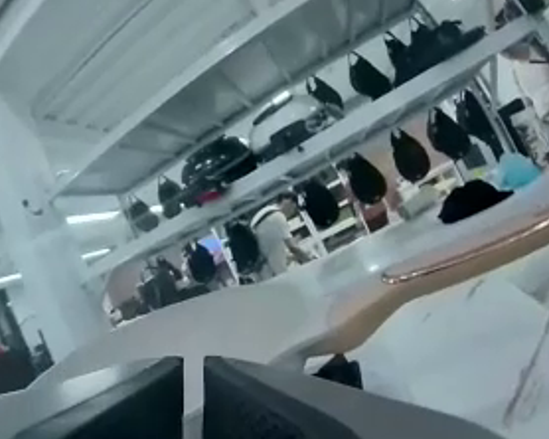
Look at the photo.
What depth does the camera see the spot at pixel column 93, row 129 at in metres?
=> 2.57 meters
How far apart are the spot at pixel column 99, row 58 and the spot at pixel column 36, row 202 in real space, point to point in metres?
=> 1.35 meters
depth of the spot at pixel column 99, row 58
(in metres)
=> 1.80 meters
